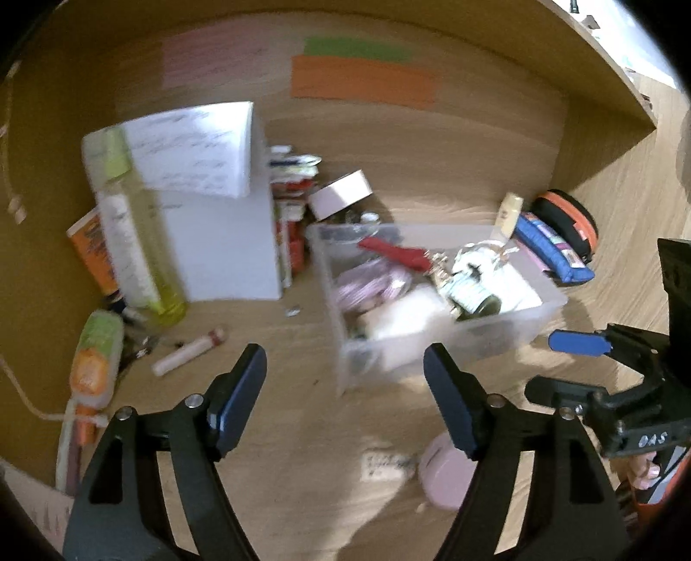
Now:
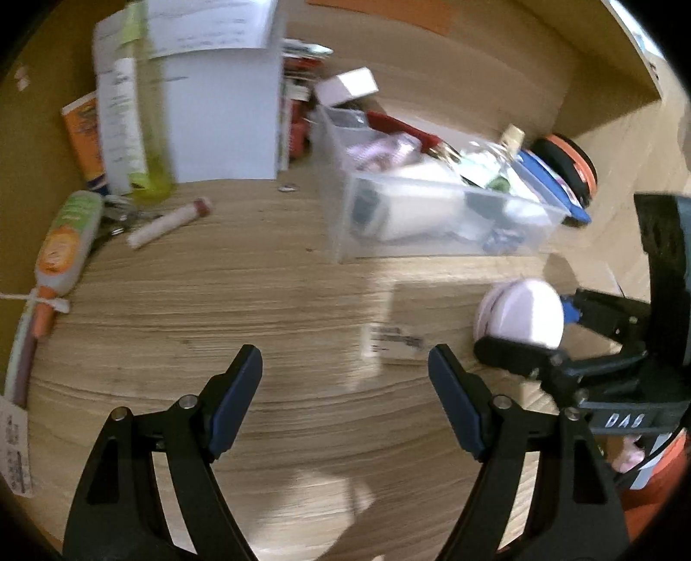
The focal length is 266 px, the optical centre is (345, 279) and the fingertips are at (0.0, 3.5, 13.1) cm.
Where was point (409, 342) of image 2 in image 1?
[402, 464]
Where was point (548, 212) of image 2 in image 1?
[541, 311]
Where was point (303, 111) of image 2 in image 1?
[300, 227]
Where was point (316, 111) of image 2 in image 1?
[312, 231]
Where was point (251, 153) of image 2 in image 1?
[255, 276]
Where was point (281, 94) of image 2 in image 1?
[275, 219]
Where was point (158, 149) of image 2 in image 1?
[166, 274]
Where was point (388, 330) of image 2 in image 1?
[384, 457]
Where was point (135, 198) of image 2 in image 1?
[151, 318]
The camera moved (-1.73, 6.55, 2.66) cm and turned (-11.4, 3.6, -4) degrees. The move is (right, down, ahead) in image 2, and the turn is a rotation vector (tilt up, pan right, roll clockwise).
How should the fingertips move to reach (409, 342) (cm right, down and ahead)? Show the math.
Same point in image 1: (402, 464)
Lens distortion: too large to triangulate
Estimated depth ~ 15.2 cm
Right of the camera ~ 3.8 cm
Down from the camera ~ 3.7 cm
From the fingertips = (right, down, depth) - fingertips = (3.8, 3.7, 15.2) - (0.0, 3.5, 13.1) = (3.8, 0.2, 2.1) cm
Between the fingers? no
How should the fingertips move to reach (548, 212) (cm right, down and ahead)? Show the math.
Same point in image 1: (541, 311)
Lens distortion: too large to triangulate
Estimated depth ~ 19.6 cm
Right of the camera ~ 19.6 cm
Down from the camera ~ -6.5 cm
From the fingertips = (right, down, depth) - fingertips = (19.6, -6.5, 19.6) - (0.0, 3.5, 13.1) = (19.6, -10.0, 6.5) cm
Between the fingers? no
